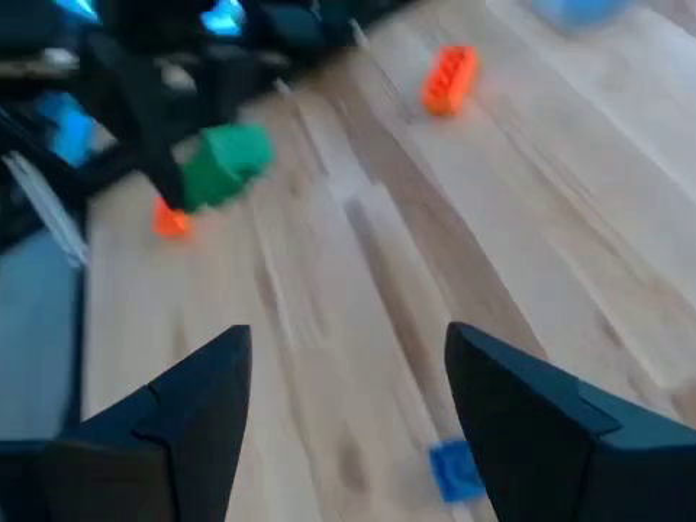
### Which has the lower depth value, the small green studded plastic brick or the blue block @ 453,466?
the small green studded plastic brick

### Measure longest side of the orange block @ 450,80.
0.072 metres

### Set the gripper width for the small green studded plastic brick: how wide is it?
0.046 metres

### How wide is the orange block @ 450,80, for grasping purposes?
0.040 metres

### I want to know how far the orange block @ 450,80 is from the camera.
0.438 metres

